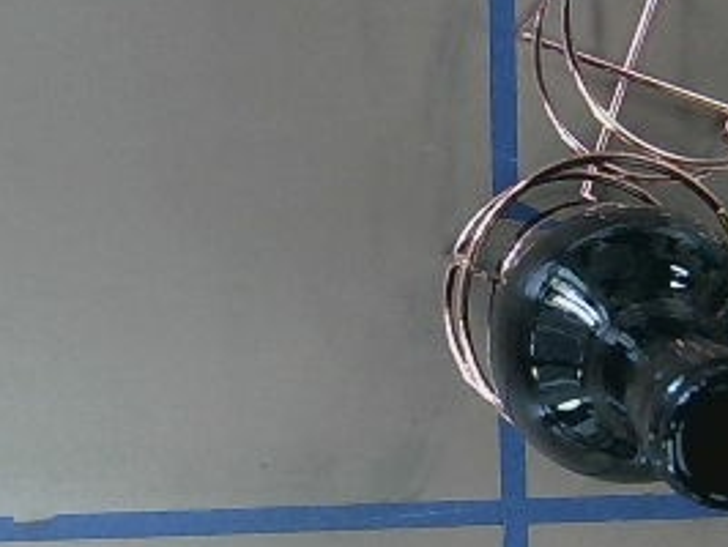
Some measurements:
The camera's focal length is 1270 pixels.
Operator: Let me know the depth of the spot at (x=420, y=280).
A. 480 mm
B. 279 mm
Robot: A.
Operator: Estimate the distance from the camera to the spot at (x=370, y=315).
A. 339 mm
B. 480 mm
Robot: B.
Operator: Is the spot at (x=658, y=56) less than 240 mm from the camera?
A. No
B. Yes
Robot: A.
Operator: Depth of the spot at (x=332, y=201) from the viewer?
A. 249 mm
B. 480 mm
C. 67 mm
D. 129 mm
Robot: B.
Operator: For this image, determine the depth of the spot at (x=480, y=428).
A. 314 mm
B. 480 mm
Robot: B.
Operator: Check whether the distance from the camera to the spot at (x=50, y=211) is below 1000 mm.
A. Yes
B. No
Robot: A.
